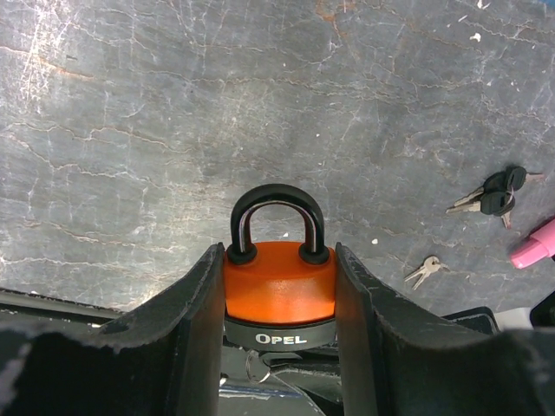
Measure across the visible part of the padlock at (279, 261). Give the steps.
True span ≈ 6.4 cm
Edges: (279, 184), (279, 351)
Span in pixels = 351 − 184 = 167 px
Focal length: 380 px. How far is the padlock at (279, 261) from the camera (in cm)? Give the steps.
Distance from the camera = focal length × true span ÷ span in pixels = 380 × 6.4 ÷ 167 = 14.6 cm
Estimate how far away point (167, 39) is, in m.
0.24
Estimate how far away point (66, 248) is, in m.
0.29
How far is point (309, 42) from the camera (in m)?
0.27
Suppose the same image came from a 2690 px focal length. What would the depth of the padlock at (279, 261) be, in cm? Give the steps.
Distance from the camera = focal length × true span ÷ span in pixels = 2690 × 6.4 ÷ 167 = 103.1 cm
